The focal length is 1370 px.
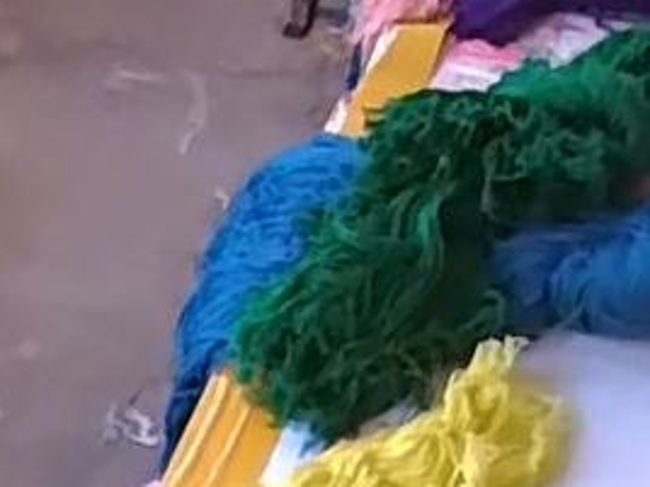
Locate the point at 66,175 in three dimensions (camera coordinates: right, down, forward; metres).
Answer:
(-0.370, -0.097, 1.982)

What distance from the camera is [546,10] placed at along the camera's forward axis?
3.125ft

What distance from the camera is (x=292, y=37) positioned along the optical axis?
2.177 metres

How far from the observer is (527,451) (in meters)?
0.666

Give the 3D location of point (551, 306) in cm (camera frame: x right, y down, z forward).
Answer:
(11.9, 3.3, 71.9)

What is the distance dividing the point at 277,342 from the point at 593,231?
0.590 feet

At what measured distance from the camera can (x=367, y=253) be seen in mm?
695

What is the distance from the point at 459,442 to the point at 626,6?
1.367 feet

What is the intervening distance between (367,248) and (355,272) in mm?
14

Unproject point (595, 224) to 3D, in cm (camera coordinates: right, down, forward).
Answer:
(14.3, -1.0, 72.7)

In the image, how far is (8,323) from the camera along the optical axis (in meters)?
1.644

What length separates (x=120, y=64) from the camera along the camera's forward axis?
2094 mm

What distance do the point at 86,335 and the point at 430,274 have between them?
107.9cm

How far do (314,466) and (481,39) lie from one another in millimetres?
402

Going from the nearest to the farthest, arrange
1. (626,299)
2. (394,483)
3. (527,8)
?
1. (394,483)
2. (626,299)
3. (527,8)

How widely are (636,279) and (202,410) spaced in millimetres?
235

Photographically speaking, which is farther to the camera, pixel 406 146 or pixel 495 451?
pixel 406 146

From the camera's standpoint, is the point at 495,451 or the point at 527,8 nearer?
the point at 495,451

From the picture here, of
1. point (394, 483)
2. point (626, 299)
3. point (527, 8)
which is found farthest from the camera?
point (527, 8)

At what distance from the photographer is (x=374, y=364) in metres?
0.683

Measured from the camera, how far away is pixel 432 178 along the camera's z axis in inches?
28.72

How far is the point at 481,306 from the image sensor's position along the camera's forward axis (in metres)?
0.717
